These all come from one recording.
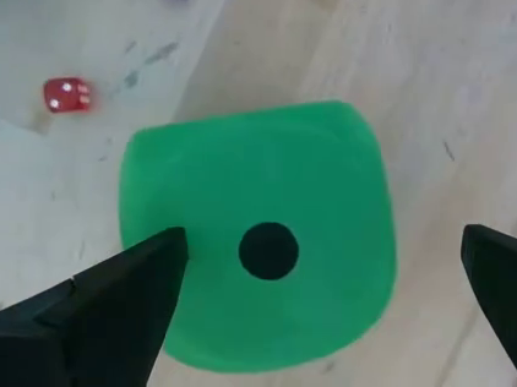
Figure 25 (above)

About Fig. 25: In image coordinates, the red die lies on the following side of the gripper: left.
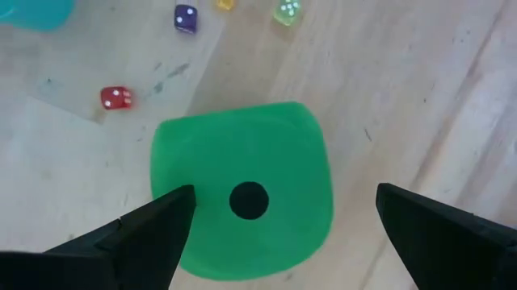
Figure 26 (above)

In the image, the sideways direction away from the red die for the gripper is right.
